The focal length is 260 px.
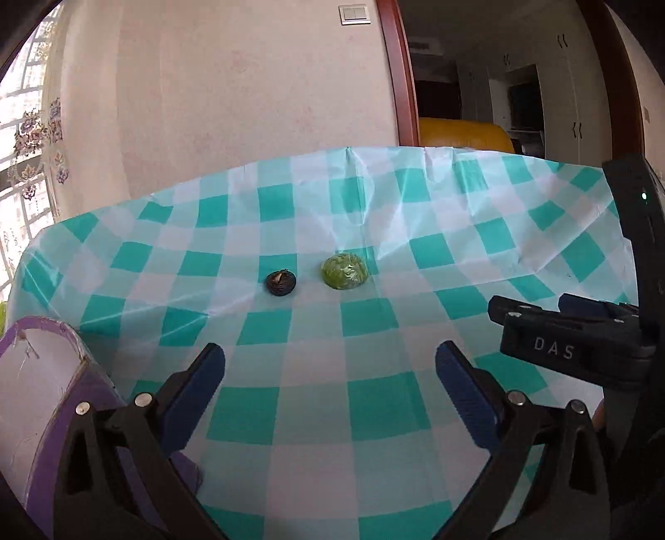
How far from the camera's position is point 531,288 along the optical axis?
26.1cm

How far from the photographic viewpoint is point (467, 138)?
3.669 feet

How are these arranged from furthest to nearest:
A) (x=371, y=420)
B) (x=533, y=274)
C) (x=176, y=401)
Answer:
1. (x=533, y=274)
2. (x=371, y=420)
3. (x=176, y=401)

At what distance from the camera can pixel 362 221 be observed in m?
0.386

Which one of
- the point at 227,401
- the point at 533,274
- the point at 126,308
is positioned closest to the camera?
the point at 227,401

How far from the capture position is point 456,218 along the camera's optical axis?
1.211ft

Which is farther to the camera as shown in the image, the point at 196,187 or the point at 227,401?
the point at 196,187

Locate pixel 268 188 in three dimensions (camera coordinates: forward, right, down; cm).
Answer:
(38.6, -10.1, -13.6)

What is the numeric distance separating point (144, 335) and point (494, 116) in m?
3.586

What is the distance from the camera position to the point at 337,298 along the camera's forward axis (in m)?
0.309

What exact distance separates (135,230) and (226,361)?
10.93 inches

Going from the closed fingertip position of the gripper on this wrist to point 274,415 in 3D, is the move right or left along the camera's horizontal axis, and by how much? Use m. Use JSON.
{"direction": "left", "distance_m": 0.045}

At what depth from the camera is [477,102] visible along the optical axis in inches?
98.83

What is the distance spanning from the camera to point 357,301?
300 mm

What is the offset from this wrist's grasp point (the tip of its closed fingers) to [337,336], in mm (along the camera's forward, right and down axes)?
(121, 6, 28)

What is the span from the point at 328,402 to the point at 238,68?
904 mm

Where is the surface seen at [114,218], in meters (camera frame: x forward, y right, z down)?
(0.292, -0.345, -0.087)

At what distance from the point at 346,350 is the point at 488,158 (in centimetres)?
40.8

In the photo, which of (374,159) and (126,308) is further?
(374,159)

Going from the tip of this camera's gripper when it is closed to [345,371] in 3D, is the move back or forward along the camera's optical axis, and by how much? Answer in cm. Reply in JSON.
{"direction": "forward", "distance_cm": 7.9}

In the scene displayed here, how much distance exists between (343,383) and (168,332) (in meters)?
0.224

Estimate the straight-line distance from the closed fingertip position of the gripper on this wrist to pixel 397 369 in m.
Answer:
0.103

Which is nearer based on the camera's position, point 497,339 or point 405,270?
point 497,339

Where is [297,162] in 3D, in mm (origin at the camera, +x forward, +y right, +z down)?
(382, -55, -178)

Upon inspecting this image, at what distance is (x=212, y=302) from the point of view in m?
0.303

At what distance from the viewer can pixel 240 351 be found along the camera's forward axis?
0.245m

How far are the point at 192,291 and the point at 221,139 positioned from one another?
0.650 m
